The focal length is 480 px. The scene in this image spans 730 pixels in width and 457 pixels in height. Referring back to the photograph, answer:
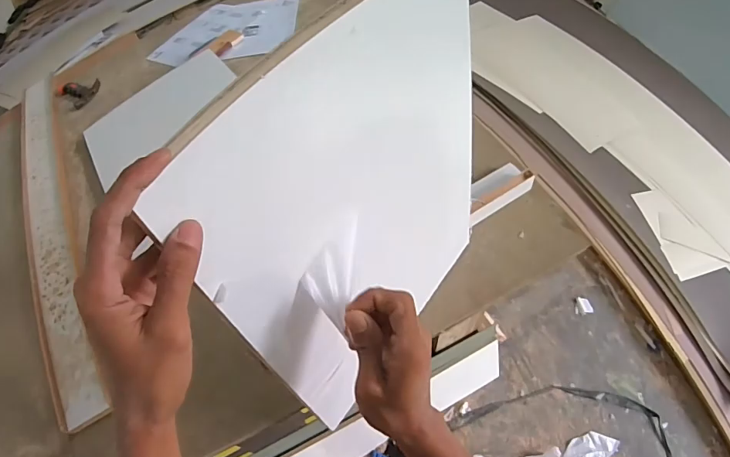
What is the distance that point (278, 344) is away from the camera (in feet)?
1.344

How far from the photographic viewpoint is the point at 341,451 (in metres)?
1.232

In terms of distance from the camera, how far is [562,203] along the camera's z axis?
5.489ft

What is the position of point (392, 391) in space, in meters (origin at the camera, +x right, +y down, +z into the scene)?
(0.022, 0.125, 0.354)

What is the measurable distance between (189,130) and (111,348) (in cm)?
12.8

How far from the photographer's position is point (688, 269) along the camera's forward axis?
1.470 metres

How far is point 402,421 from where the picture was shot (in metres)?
0.359

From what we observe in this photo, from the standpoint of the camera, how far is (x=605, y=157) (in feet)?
5.752

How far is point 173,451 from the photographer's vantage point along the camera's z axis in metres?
0.262

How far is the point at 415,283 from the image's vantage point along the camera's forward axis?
62.1 centimetres

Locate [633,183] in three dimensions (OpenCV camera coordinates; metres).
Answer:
(1.043, -0.232, 1.672)

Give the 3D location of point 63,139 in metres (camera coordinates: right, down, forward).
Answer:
(-0.728, -0.266, 1.008)

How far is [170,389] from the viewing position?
0.244 m
